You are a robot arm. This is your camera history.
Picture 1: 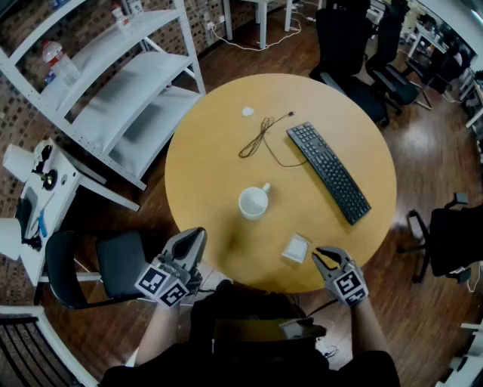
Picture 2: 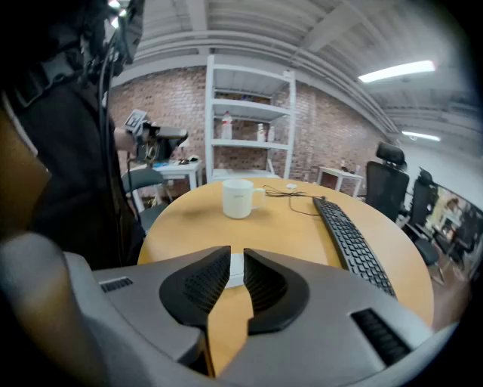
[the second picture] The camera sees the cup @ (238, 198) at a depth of 29 cm.
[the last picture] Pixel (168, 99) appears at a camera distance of 129 cm.
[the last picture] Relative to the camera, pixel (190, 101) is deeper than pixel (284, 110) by 30 cm.
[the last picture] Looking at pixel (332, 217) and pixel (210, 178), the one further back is pixel (210, 178).
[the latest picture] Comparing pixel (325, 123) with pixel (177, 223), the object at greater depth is pixel (325, 123).
